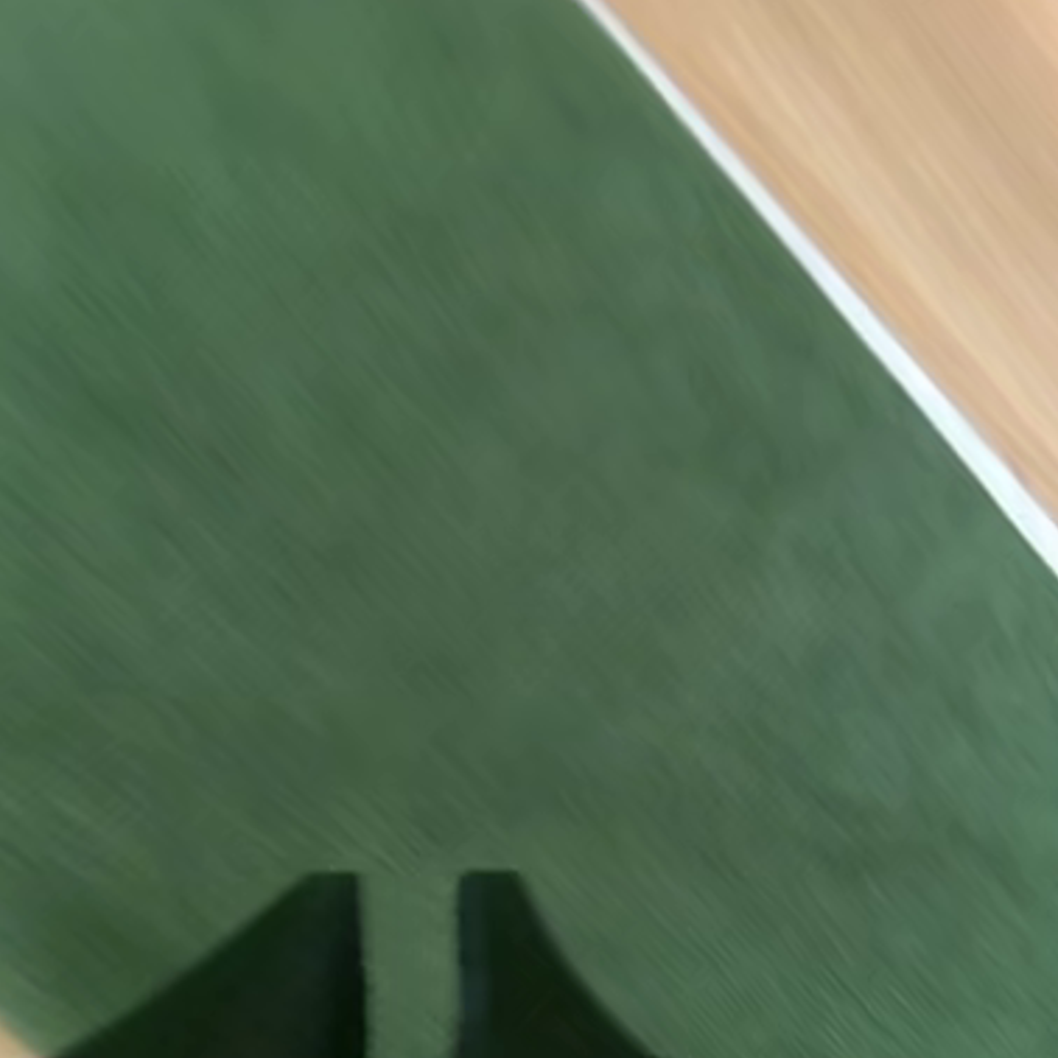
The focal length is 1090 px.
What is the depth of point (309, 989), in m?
0.09
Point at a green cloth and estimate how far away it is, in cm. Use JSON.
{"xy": [454, 485], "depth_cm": 20.7}
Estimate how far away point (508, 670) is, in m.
0.20
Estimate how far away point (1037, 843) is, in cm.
22.2
